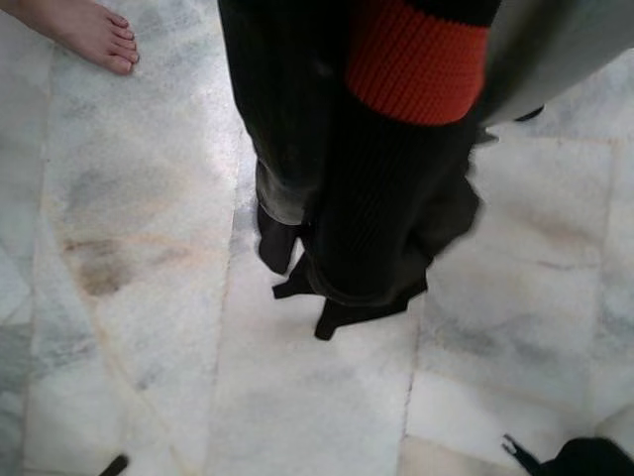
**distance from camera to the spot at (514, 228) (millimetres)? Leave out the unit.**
604

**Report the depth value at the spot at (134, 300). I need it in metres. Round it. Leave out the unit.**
0.62

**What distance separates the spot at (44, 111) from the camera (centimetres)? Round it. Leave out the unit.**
61

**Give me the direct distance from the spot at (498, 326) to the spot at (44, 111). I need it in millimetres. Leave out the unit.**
771

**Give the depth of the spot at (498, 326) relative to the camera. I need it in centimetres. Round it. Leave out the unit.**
61

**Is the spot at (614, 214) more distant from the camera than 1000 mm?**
No.

